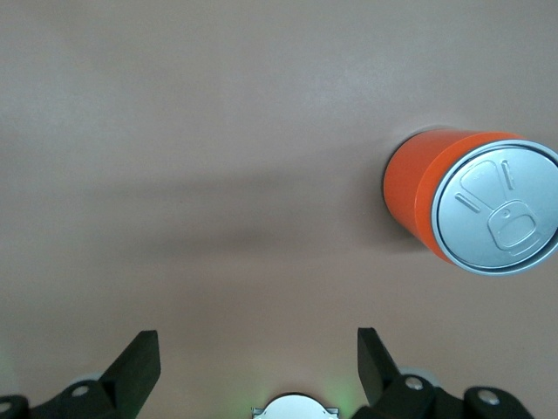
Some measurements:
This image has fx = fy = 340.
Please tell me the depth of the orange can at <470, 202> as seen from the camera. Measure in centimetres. 39.3
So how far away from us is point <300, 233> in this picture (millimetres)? 625
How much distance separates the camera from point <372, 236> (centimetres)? 61.8
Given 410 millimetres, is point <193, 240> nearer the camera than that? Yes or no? no
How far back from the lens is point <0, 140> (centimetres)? 61.4
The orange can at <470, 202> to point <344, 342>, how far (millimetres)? 404
